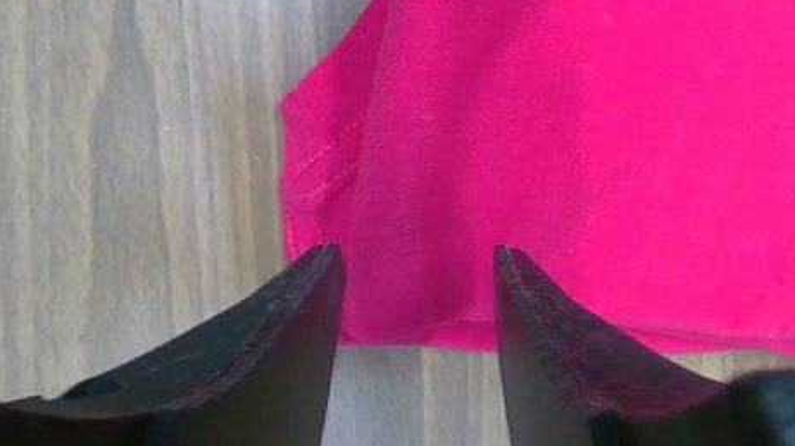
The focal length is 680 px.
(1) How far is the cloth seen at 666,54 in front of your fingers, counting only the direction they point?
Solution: 0.059 m
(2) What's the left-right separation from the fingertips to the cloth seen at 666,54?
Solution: Right: 0.066 m
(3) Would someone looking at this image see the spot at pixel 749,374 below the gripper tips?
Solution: Yes
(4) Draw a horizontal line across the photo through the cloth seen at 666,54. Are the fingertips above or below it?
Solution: Below
